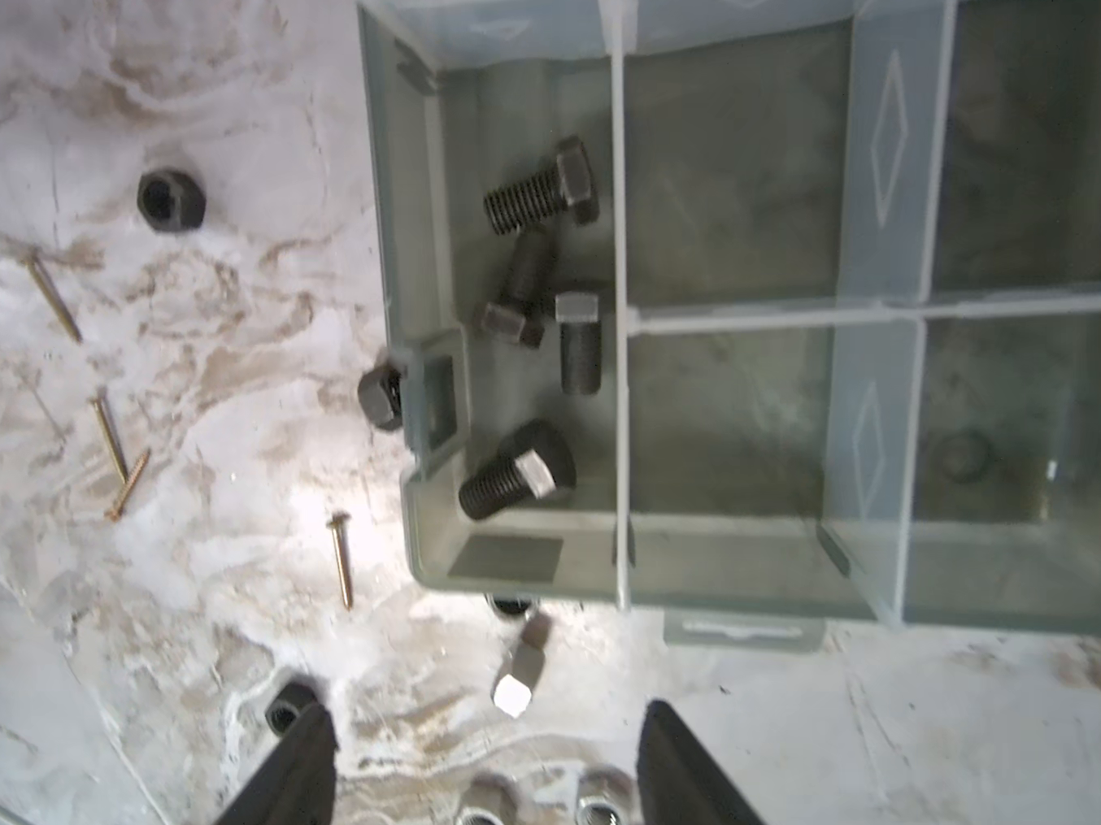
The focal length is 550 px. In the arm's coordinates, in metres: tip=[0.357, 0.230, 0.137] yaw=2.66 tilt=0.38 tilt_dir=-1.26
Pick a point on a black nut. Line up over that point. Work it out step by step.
Black nut: pixel (171, 202)
Going straight down, the gripper lands at: (569, 501)
Error right in the picture ~ -0.156 m
Error up in the picture ~ 0.102 m
Picture right, in the arm's axes = (cos(yaw), sin(yaw)) = (cos(2.66), sin(2.66)) = (-0.886, 0.463)
Picture up, in the arm's axes = (-sin(yaw), cos(yaw)) = (-0.463, -0.886)
Move = error right * picture right + error up * picture up = -0.156 * (-0.886, 0.463) + 0.102 * (-0.463, -0.886) = (0.091, -0.163) m
New position = tip + move = (0.357, 0.230) + (0.091, -0.163) = (0.448, 0.067) m
Distance to move = sqrt(0.091**2 + (-0.163)**2) = 0.187 m
Lined up already (within 0.02 m)? 0.187 >= 0.02, so no
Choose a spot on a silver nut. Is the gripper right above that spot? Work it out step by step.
Silver nut: pixel (486, 808)
Going straight down, the gripper lands at: (569, 501)
Error right in the picture ~ -0.030 m
Error up in the picture ~ -0.130 m
Picture right, in the arm's axes = (cos(yaw), sin(yaw)) = (cos(2.66), sin(2.66)) = (-0.886, 0.463)
Picture up, in the arm's axes = (-sin(yaw), cos(yaw)) = (-0.463, -0.886)
Move = error right * picture right + error up * picture up = -0.030 * (-0.886, 0.463) + (-0.130) * (-0.463, -0.886) = (0.087, 0.101) m
New position = tip + move = (0.357, 0.230) + (0.087, 0.101) = (0.444, 0.331) m
Distance to move = sqrt(0.087**2 + 0.101**2) = 0.133 m
Lined up (within 0.02 m)? 0.133 >= 0.02, so no
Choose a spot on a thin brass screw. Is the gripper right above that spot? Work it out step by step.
Thin brass screw: pixel (112, 514)
Going straight down, the gripper lands at: (569, 501)
Error right in the picture ~ -0.216 m
Error up in the picture ~ -0.025 m
Picture right, in the arm's axes = (cos(yaw), sin(yaw)) = (cos(2.66), sin(2.66)) = (-0.886, 0.463)
Picture up, in the arm's axes = (-sin(yaw), cos(yaw)) = (-0.463, -0.886)
Move = error right * picture right + error up * picture up = -0.216 * (-0.886, 0.463) + (-0.025) * (-0.463, -0.886) = (0.203, -0.078) m
New position = tip + move = (0.357, 0.230) + (0.203, -0.078) = (0.560, 0.152) m
Distance to move = sqrt(0.203**2 + (-0.078)**2) = 0.217 m
Lined up (within 0.02 m)? 0.217 >= 0.02, so no
